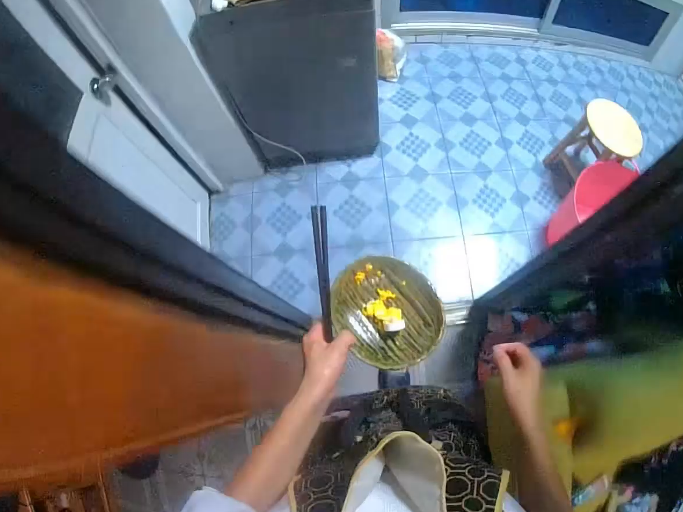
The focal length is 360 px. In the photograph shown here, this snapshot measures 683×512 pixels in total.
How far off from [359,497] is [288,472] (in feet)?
0.586

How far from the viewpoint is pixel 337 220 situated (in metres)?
1.540

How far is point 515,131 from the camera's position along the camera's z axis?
1522mm

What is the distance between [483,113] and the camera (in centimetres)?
157.7

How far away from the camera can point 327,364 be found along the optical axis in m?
0.447

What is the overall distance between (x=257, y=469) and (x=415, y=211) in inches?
50.02

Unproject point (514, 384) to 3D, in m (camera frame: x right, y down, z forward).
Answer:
(0.237, 0.178, 0.430)

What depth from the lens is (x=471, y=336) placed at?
50.85 inches

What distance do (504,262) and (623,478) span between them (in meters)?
1.007

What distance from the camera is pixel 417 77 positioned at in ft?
5.402

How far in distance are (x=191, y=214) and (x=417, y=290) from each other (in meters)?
1.258

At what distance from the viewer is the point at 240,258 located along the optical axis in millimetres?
1487

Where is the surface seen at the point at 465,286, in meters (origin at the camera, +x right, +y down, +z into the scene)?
(0.499, 0.124, 1.384)

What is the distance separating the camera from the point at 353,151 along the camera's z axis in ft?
5.143

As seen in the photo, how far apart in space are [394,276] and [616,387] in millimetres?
1478

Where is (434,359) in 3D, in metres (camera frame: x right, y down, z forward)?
(0.364, 0.409, 1.331)

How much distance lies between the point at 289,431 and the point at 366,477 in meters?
0.172

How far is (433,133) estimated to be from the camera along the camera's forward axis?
155.2 centimetres
